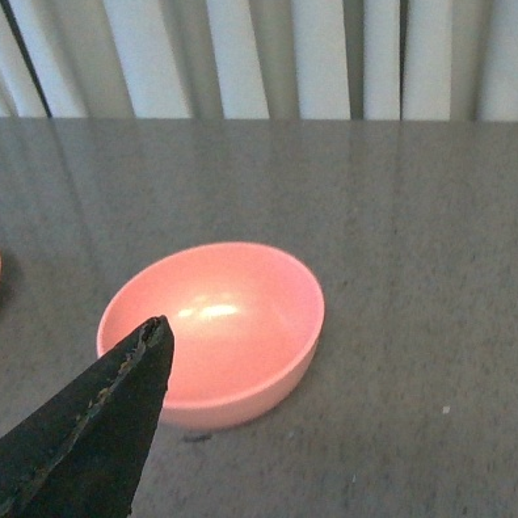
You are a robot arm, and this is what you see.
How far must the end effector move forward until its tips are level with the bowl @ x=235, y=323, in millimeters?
206
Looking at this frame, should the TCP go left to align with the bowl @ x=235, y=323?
Yes.
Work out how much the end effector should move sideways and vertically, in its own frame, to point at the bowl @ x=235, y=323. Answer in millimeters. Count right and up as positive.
(-73, -188)
